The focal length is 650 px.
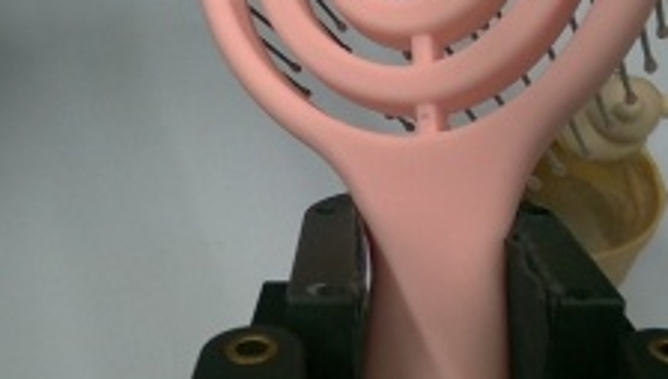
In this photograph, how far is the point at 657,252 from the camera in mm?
311

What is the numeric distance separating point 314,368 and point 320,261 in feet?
0.046

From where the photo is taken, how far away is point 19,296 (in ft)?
1.004

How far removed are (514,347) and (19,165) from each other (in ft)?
1.037

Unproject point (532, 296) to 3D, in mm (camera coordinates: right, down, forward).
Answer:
(24, 13, 76)

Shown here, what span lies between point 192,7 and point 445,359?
341 millimetres

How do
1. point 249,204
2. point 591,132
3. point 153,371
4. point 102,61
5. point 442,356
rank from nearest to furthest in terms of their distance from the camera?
point 442,356 < point 591,132 < point 153,371 < point 249,204 < point 102,61

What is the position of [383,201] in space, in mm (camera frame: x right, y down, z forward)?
(7, 2, 89)

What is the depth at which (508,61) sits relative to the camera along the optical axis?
8.7 cm

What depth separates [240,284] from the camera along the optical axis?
30.7cm

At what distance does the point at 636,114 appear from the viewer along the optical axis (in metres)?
0.230

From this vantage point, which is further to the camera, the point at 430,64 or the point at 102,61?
the point at 102,61

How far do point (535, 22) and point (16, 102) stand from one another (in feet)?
1.099

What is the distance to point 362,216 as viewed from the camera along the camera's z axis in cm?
9.2

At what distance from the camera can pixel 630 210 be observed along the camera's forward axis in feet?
0.841

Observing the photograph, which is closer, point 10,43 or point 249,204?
point 249,204

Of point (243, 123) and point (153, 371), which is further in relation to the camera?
point (243, 123)

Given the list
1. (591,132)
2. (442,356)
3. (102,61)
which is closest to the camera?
(442,356)

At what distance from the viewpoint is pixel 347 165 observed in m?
0.092

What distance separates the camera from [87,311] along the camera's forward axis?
11.90 inches

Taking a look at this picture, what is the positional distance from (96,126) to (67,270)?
80mm

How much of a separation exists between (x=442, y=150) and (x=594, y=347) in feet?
0.106

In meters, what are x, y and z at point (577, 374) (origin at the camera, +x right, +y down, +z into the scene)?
(0.027, 0.021, 0.072)
